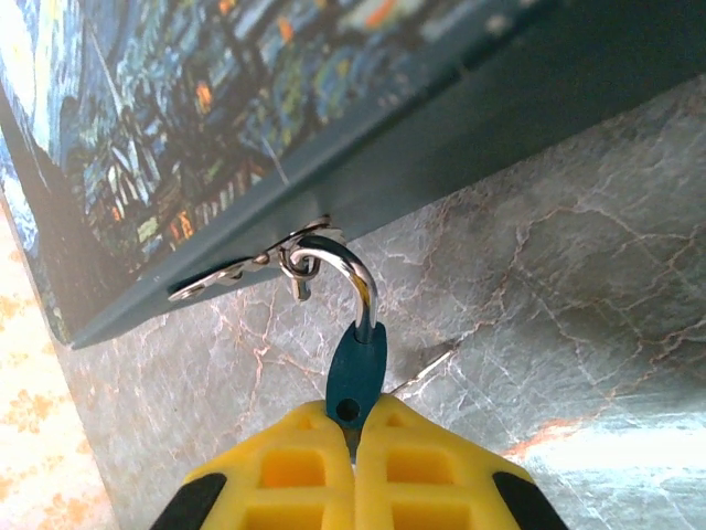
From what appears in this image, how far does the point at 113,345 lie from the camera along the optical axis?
350 mm

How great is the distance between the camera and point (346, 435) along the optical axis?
78 millimetres

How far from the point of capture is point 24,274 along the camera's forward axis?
60.5 centimetres

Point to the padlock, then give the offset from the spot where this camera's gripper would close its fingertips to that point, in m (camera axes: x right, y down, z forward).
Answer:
(361,370), offset (0.000, -0.013, -0.004)

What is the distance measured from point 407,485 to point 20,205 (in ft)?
0.395

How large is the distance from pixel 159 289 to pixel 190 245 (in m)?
0.018

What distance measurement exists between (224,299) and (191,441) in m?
0.129

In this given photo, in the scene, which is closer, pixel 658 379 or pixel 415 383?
pixel 658 379

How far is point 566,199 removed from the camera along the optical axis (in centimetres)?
9.5

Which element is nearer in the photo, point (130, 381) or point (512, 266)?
point (512, 266)

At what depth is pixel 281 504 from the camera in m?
0.058

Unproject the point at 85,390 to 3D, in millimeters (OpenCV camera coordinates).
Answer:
(-289, 137, 454)

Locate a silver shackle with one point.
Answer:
(344, 271)

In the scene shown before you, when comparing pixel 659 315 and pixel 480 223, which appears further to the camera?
pixel 480 223

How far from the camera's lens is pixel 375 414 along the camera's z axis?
0.273ft

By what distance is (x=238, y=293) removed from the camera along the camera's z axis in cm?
19.6

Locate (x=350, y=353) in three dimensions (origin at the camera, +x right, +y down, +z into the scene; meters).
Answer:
(-0.002, 0.019, 0.091)

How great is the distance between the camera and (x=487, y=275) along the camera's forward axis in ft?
0.366

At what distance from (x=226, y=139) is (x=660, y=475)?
0.366 feet
